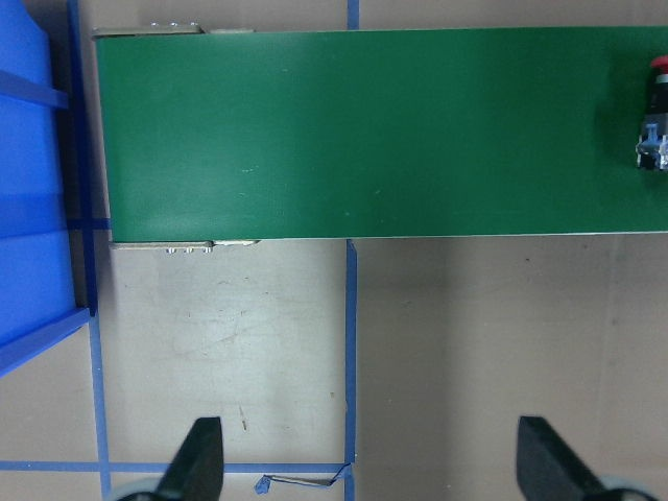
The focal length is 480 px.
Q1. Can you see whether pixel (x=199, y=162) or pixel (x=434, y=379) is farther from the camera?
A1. I'd go with pixel (x=434, y=379).

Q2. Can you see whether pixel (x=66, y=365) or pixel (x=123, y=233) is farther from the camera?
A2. I'd go with pixel (x=66, y=365).

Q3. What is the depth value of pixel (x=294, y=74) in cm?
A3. Depth: 35.4 cm.

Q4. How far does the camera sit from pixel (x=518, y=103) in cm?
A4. I'd estimate 35.8 cm.

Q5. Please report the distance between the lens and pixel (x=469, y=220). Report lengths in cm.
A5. Looks like 36.9 cm.

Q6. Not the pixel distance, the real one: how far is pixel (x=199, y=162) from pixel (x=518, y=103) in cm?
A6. Straight line: 24.1 cm.

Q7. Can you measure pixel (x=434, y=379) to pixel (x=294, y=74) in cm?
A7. Around 29.7 cm, point to point.

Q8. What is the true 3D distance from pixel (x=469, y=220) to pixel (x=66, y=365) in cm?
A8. Looks like 38.8 cm.

